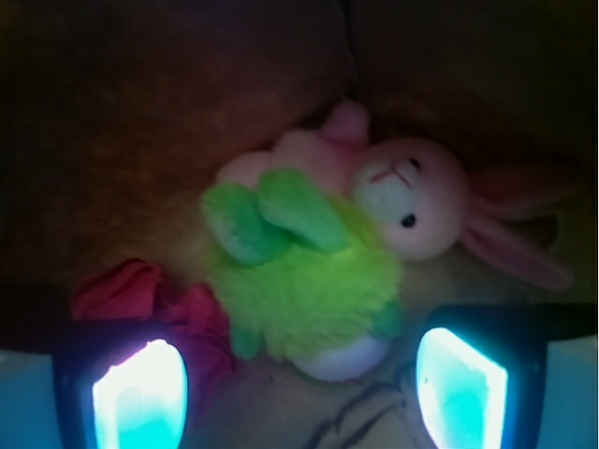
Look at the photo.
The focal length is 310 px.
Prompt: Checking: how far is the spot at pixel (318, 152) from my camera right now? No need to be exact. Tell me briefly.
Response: The depth is 3 in.

